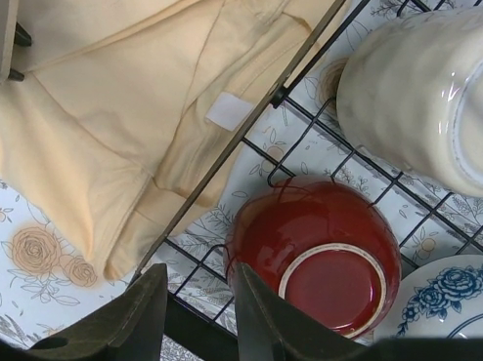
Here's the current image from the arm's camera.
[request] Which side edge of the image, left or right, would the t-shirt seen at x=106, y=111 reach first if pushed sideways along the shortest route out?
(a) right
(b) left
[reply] (b) left
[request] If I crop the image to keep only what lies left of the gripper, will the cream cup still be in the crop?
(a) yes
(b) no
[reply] (b) no
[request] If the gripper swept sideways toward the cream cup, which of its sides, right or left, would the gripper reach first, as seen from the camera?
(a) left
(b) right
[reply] (a) left
